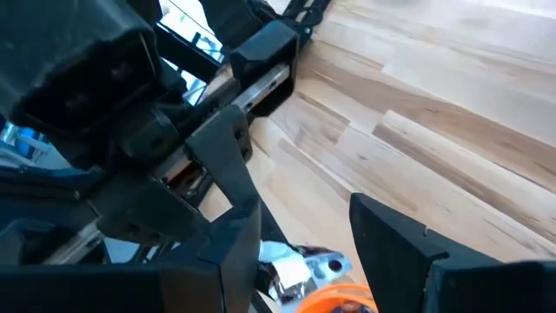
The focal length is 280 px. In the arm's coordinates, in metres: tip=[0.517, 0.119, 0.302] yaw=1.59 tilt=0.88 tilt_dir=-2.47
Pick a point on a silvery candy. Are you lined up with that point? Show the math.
Silvery candy: at (297, 262)
Spot straight below the gripper: (441, 231)
Offset right in the image ≈ 0.000 m
Offset up in the image ≈ -0.021 m
Image right, in the arm's axes = (cos(yaw), sin(yaw)) = (cos(1.59), sin(1.59)) = (-0.019, 1.000)
Image up, in the arm's axes = (-sin(yaw), cos(yaw)) = (-1.000, -0.019)
Move = offset right · image right + offset up · image up = 0.000 · (-0.019, 1.000) + (-0.021) · (-1.000, -0.019) = (0.021, 0.000) m
Goal = tip + move = (0.517, 0.119) + (0.021, 0.000) = (0.538, 0.119) m
Distance to move = √(0.021² + 0.000²) = 0.021 m
Lined up (within 0.02 m)? 0.021 ≥ 0.02, so no
